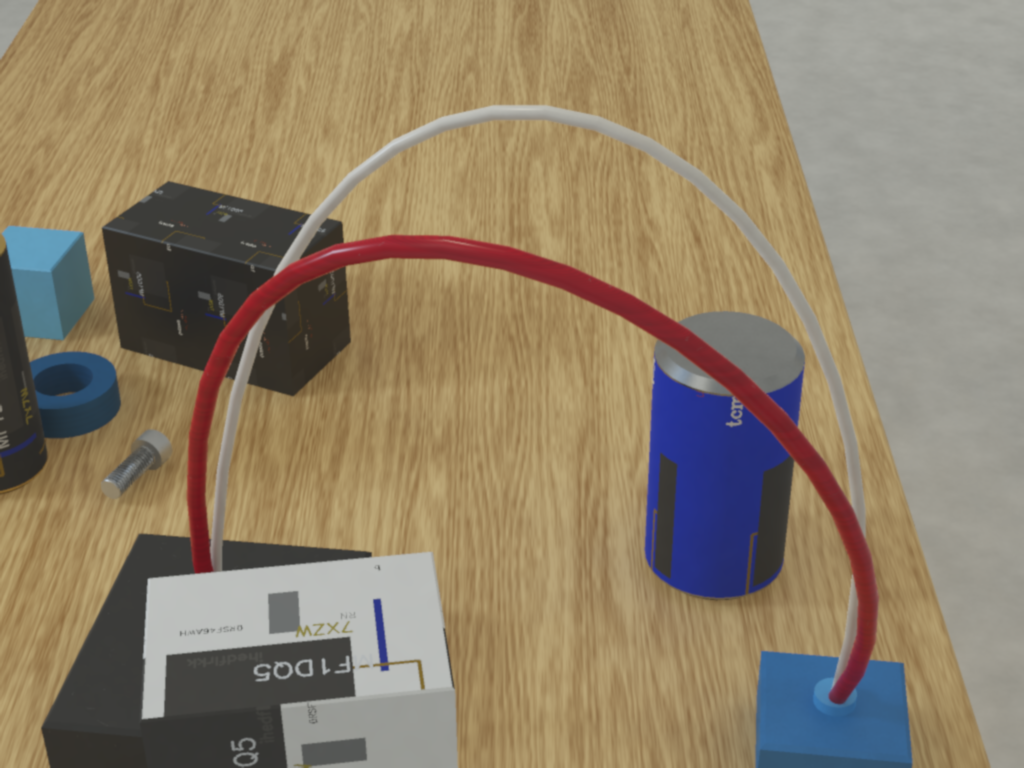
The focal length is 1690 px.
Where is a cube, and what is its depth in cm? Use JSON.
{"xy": [49, 279], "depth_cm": 95.5}
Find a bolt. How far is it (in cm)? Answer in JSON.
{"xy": [138, 462], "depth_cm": 85.6}
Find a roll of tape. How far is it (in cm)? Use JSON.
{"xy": [79, 405], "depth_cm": 88.9}
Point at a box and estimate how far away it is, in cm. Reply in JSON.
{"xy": [208, 275], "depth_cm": 90.8}
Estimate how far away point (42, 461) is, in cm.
86.5
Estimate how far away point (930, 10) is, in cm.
313.2
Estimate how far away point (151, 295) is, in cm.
93.6
